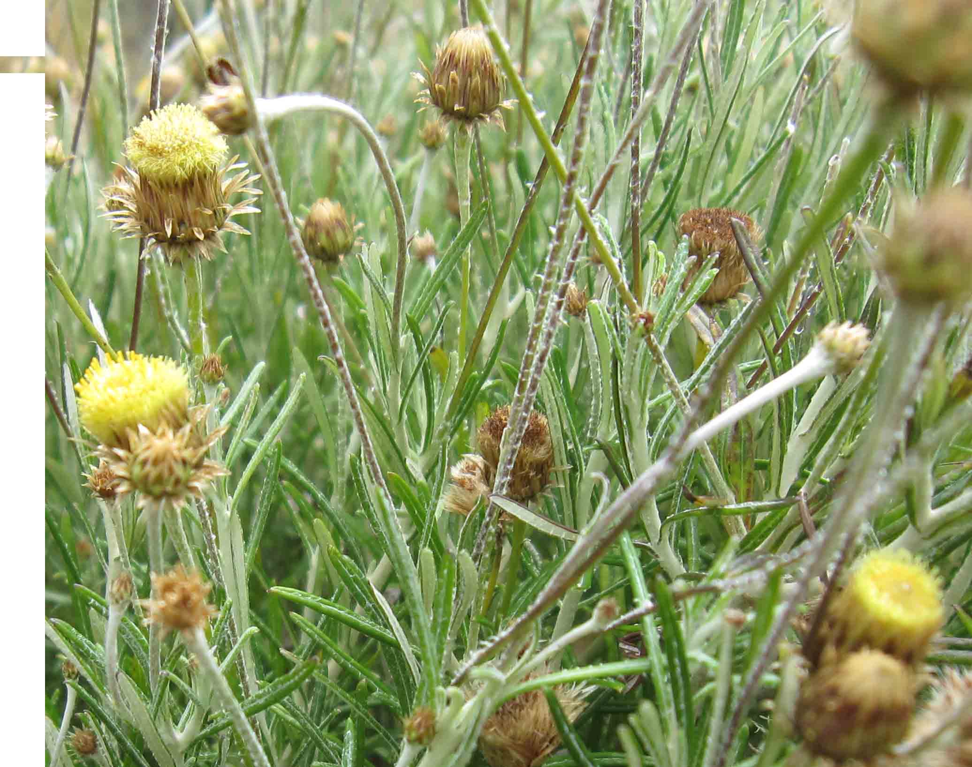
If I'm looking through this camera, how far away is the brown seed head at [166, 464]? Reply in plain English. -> The distance from the camera to the brown seed head at [166, 464] is 10.6 cm.
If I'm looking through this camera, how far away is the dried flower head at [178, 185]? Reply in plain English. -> The distance from the camera to the dried flower head at [178, 185] is 13.3 cm.
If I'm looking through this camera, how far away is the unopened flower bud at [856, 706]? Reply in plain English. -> The distance from the camera to the unopened flower bud at [856, 706] is 9.1 cm.
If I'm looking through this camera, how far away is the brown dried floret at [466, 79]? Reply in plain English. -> The distance from the camera to the brown dried floret at [466, 79] is 14.4 cm.
